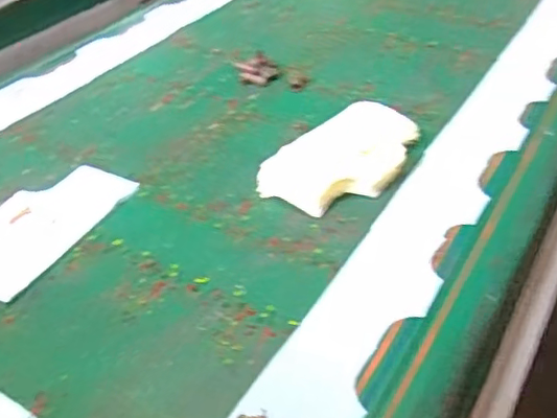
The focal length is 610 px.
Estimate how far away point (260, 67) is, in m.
1.391
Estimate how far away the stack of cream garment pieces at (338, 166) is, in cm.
110.8
